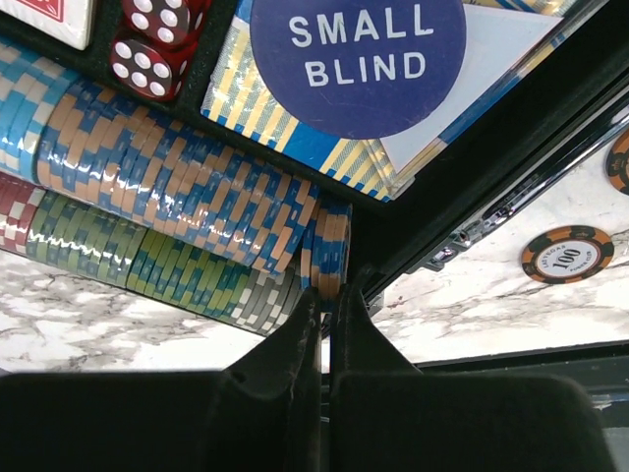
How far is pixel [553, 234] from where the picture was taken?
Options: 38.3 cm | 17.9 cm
17.9 cm

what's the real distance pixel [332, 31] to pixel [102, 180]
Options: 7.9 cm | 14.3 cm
7.9 cm

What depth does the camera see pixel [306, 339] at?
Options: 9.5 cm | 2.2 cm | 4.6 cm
9.5 cm

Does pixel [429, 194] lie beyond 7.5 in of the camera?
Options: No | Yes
No

